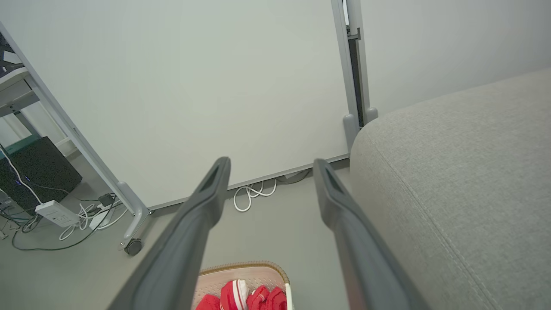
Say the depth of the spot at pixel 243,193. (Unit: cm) 95.2 cm
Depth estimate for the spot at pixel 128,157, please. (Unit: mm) 820 mm
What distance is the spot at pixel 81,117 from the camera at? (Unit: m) 0.733 m
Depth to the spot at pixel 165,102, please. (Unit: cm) 71.2 cm
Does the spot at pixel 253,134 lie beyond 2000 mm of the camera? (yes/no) no
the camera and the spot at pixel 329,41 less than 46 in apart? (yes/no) yes
